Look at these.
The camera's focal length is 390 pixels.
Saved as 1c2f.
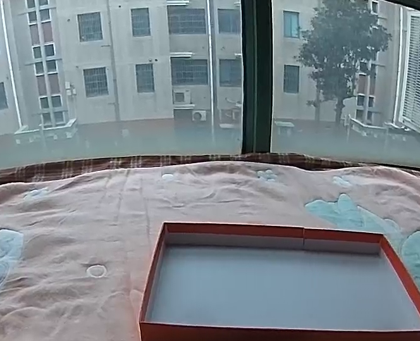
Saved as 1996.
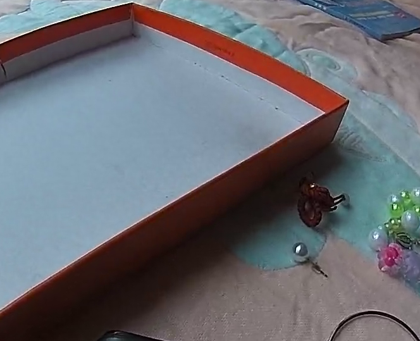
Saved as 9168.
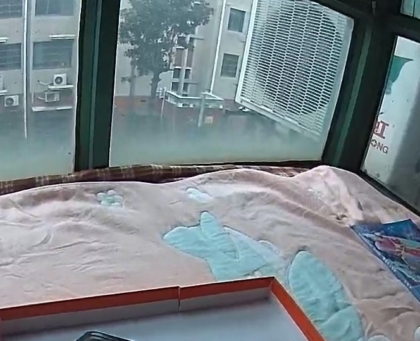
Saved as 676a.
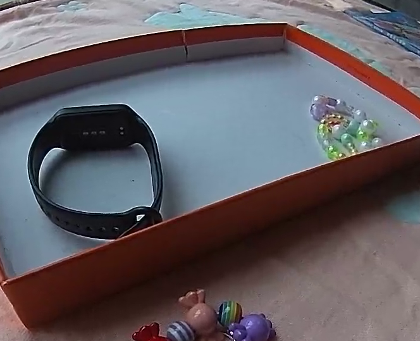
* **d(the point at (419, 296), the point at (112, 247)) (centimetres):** 14.1
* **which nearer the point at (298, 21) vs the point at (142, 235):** point at (142, 235)
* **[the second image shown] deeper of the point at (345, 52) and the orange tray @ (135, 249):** point at (345, 52)
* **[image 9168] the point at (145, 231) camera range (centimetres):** 51.6
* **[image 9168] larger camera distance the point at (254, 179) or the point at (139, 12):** point at (254, 179)
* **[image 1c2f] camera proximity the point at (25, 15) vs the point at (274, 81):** point at (25, 15)
